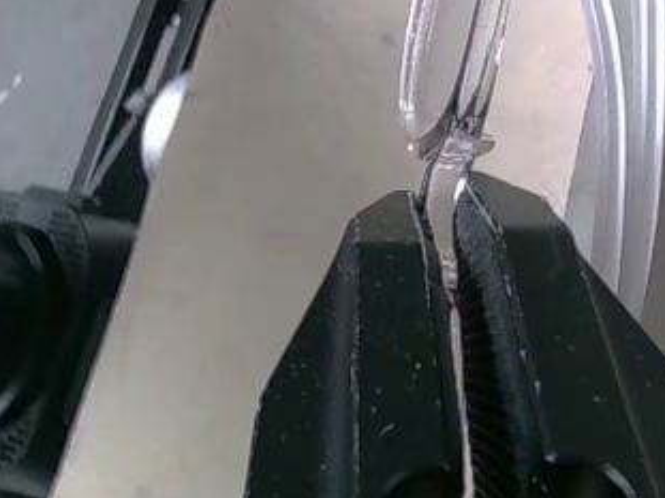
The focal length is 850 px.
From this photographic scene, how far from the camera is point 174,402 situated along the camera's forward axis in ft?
0.73

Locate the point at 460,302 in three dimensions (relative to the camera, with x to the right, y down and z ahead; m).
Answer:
(0.012, 0.005, 0.082)

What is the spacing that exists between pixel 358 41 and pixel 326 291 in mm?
162

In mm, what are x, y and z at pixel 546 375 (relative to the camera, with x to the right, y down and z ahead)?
(16, 10, 65)

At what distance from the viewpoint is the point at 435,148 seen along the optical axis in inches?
4.07

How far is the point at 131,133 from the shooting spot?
0.42 meters

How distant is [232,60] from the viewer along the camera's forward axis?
0.24 meters

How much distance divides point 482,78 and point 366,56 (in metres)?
0.12

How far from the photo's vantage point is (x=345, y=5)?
0.754 ft

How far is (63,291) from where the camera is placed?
1.213ft

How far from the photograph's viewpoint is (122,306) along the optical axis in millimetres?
238

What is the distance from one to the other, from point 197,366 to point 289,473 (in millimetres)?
165

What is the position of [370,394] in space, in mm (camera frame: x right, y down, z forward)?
(3, 11, 64)

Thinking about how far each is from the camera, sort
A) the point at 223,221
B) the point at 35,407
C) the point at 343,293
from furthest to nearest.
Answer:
1. the point at 35,407
2. the point at 223,221
3. the point at 343,293

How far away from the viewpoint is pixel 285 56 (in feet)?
0.77

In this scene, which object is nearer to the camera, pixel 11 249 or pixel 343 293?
pixel 343 293

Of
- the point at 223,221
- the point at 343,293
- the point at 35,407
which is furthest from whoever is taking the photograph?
the point at 35,407

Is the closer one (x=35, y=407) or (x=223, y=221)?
(x=223, y=221)

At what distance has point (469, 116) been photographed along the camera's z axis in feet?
0.34

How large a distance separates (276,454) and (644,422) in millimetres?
28

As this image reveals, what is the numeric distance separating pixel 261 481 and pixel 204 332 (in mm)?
165

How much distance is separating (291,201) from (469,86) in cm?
12.2
